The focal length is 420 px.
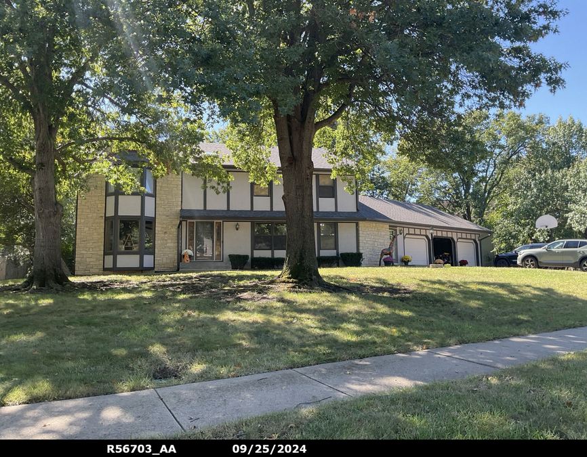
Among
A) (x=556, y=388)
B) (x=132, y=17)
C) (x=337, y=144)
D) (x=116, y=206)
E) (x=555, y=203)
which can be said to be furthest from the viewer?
(x=555, y=203)

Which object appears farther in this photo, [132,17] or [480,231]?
[480,231]

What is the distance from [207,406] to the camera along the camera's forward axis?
3775 mm

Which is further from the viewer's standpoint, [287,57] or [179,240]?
[179,240]

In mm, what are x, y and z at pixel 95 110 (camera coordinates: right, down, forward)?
(-6091, -3657, 13094)

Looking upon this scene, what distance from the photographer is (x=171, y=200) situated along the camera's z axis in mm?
22062

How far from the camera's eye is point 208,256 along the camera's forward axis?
22.7 metres

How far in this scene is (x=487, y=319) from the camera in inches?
348

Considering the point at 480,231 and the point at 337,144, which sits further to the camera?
the point at 480,231

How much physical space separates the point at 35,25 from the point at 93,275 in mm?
12532

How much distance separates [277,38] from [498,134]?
3505cm

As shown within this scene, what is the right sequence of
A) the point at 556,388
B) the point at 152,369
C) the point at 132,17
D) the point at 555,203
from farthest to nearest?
the point at 555,203 → the point at 132,17 → the point at 152,369 → the point at 556,388

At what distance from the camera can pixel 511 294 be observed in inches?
461

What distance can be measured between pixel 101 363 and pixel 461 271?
570 inches

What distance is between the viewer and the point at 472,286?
42.1 feet

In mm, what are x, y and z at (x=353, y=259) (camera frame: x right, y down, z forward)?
(3321, 1726, 23516)

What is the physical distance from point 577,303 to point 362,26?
29.3 ft

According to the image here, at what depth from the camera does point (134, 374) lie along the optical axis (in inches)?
188

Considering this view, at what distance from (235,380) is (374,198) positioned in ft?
89.4

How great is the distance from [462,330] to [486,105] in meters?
6.05

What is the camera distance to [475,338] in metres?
7.12

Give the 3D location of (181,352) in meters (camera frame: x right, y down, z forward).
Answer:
(-1.51, 1.67, 5.71)

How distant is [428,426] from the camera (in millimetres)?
3098
